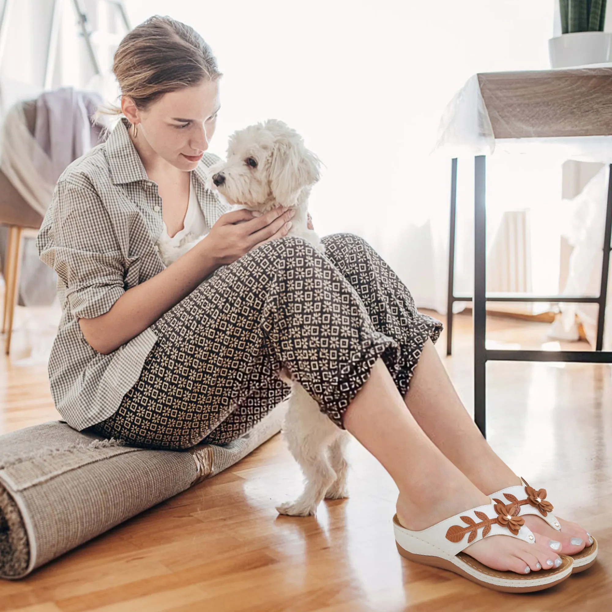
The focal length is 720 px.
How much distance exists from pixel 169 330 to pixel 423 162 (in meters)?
3.02

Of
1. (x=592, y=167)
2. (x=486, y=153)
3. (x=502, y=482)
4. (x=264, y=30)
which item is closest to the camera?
(x=502, y=482)

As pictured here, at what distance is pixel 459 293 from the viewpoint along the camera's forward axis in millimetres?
2914

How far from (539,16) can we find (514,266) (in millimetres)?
1232

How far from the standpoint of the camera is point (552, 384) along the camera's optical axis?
87.5 inches

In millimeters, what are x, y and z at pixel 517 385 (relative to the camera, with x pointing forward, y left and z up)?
(2213, -652, -245)

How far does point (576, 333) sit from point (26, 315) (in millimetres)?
2560

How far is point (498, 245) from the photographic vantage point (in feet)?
12.3

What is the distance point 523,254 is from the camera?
3645 millimetres

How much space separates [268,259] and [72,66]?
14.3 ft

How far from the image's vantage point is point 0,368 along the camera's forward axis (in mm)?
2451

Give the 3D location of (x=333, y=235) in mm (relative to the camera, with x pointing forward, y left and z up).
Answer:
(1219, -47, 120)

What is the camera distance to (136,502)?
1116 mm

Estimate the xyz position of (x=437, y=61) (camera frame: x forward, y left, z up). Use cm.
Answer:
(379, -70, 129)

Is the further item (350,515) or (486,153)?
(486,153)

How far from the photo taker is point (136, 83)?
49.3 inches

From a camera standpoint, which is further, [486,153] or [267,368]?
[486,153]

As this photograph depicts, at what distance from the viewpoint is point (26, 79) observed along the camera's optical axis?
4.75 m

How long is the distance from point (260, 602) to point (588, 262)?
8.16 feet

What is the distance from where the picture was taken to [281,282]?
3.28 ft

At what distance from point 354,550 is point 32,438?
563 mm

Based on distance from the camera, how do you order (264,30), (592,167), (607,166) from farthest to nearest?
(264,30) → (592,167) → (607,166)
